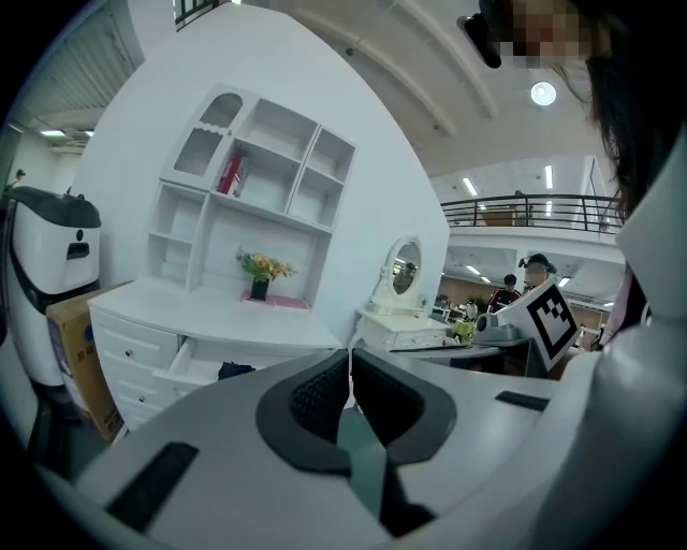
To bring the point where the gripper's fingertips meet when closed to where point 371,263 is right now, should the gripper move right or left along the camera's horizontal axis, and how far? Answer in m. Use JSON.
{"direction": "right", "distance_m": 0.230}

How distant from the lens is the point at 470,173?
380.0cm

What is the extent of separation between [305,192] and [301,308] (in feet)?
2.636

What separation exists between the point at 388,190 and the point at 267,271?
4.291 feet

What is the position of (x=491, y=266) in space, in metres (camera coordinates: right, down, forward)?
(4.841, -0.195, 4.353)

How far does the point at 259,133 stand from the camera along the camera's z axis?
82.3 centimetres

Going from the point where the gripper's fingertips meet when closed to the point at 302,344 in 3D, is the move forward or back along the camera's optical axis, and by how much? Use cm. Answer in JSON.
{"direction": "forward", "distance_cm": 47.7}

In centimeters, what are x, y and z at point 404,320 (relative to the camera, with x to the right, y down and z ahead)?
(53.9, 44.7, 142.7)

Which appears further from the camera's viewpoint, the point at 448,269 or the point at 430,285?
the point at 448,269

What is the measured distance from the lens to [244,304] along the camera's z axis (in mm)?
767

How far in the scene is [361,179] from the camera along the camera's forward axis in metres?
1.277

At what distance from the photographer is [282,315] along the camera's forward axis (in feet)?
2.634

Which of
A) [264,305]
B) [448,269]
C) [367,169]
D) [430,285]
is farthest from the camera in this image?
[448,269]

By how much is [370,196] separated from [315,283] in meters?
0.917

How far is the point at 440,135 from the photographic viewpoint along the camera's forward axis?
3645 mm

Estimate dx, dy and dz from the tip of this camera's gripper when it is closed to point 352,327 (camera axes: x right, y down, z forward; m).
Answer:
(0.052, 0.464, 1.382)

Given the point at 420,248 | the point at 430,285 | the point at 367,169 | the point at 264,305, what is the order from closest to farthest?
the point at 264,305
the point at 367,169
the point at 420,248
the point at 430,285

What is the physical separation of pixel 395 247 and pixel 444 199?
495.1cm

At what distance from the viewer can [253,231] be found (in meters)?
0.944

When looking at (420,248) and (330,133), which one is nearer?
(330,133)

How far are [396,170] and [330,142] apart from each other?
85.4 centimetres

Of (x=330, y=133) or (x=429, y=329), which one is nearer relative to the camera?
(x=330, y=133)

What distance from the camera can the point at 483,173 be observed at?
3535 millimetres

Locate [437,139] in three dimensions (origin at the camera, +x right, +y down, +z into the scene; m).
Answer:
(2.840, -4.177, 3.793)

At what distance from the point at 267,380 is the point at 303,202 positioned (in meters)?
1.185

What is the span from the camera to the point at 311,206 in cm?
111.5

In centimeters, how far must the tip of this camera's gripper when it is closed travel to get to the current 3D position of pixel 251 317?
71.0
